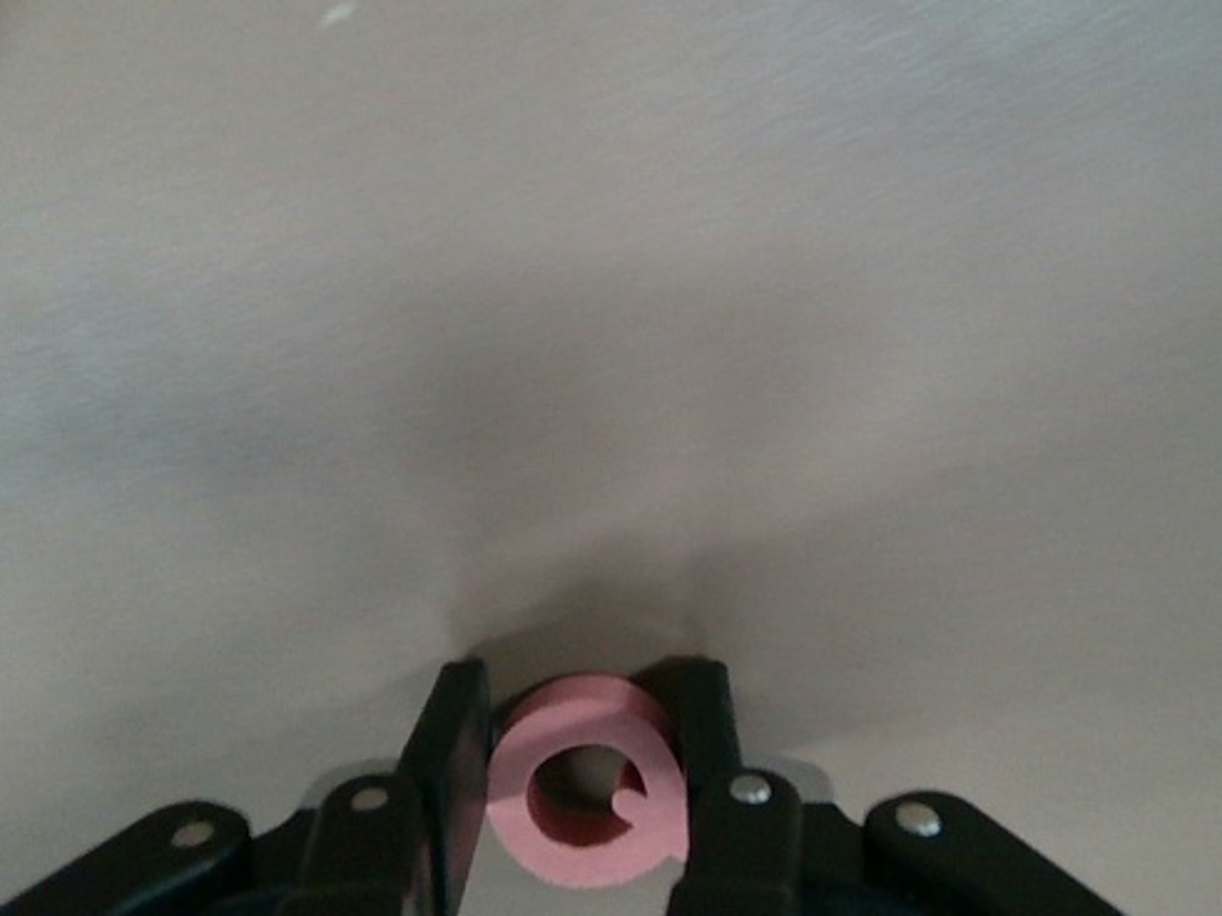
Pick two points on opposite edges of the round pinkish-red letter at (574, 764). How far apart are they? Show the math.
Real span ≈ 3.4 cm
Endpoints: (548, 684), (615, 884)
Apparent span = √((615 - 548)² + (884 - 684)²) = 211 px
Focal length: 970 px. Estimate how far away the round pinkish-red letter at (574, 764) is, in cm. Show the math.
Distance from the camera = focal length × real span / apparent span = 970 × 3.4 / 211 = 15.6 cm
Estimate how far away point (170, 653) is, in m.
0.161
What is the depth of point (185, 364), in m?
0.153
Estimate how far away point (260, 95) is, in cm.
14.6
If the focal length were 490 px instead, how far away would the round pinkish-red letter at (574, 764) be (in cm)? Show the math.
Distance from the camera = focal length × real span / apparent span = 490 × 3.4 / 211 = 7.9 cm
